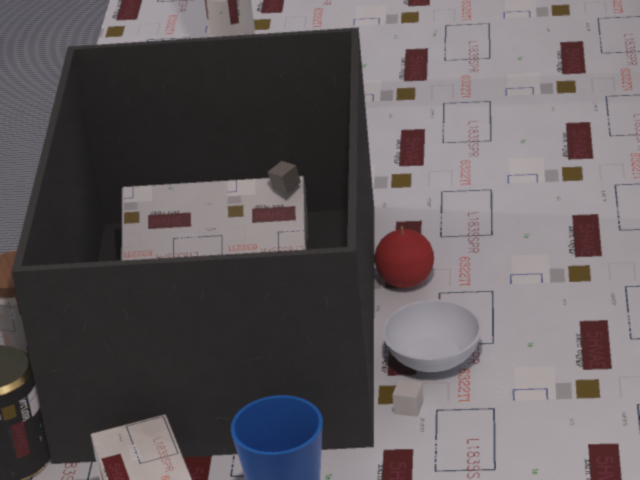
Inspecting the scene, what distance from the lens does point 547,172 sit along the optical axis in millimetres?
2259

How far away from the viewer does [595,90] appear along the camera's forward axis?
2.393 metres

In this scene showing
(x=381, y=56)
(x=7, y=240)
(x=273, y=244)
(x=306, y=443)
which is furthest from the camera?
(x=7, y=240)

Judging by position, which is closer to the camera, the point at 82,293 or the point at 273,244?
the point at 82,293

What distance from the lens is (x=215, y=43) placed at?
2.116 meters

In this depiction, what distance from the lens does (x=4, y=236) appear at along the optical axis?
3908 millimetres

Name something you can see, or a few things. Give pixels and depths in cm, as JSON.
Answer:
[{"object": "bowl", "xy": [432, 334], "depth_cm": 202.7}, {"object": "box", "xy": [212, 219], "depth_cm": 212.2}]

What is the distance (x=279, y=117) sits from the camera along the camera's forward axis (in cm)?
216.4

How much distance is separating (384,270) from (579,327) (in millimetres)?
205

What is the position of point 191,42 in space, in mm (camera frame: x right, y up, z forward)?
(-131, 202, 2116)

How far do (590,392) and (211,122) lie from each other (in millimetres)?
507

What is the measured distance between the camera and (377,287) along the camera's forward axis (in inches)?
83.07

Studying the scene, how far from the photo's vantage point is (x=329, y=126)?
216.9 cm

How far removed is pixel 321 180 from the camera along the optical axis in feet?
7.241

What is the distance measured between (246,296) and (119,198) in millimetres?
453

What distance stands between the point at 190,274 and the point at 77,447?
22.7 centimetres

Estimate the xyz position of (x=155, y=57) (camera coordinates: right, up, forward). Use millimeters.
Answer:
(-169, 187, 2126)

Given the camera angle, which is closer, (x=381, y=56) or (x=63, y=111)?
(x=63, y=111)
